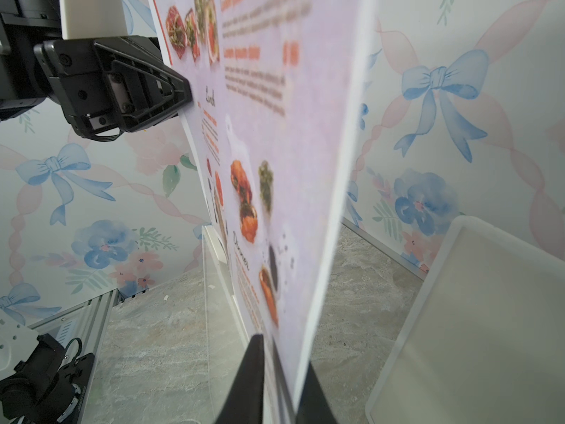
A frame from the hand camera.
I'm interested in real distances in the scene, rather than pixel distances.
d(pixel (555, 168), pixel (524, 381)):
27.3 cm
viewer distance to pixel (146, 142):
61.5 cm
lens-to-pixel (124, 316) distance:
62.4 cm
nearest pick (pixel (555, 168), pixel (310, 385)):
pixel (310, 385)
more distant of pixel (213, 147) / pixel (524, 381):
pixel (524, 381)
